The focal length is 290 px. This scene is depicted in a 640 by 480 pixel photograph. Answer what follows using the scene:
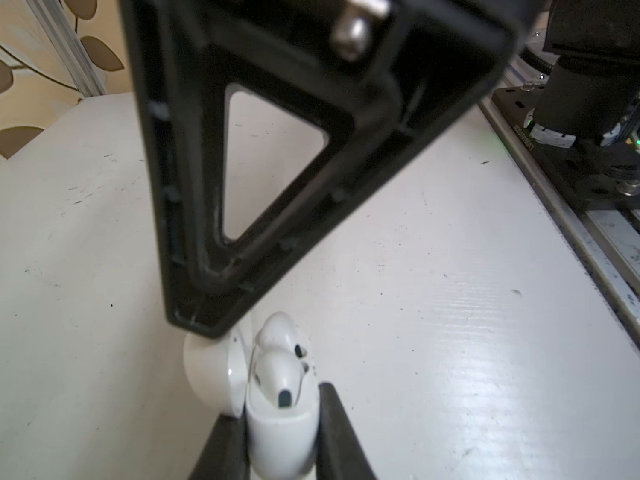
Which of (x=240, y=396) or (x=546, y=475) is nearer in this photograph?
(x=240, y=396)

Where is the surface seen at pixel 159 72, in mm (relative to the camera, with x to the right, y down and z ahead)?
(-28, -27, 46)

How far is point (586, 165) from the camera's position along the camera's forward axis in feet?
0.911

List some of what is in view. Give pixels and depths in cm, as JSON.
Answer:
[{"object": "open white case", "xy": [280, 442], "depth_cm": 7.1}]

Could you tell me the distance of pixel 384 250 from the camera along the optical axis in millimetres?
245

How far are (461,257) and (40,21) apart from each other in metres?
0.797

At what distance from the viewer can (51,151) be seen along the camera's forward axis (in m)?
0.405

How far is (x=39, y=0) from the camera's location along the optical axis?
18.14 inches

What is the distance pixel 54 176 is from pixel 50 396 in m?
0.323

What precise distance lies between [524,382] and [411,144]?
0.187m

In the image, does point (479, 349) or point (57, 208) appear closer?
point (479, 349)

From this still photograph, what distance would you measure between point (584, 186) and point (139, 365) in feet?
1.214

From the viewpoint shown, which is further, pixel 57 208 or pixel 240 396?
pixel 57 208

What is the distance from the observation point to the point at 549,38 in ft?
0.843

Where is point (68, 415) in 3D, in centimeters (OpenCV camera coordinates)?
(-16.7, 10.9, 17.0)

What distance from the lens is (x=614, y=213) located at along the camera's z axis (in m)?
0.254

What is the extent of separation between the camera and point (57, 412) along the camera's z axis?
17.1 cm

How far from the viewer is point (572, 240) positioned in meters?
0.244
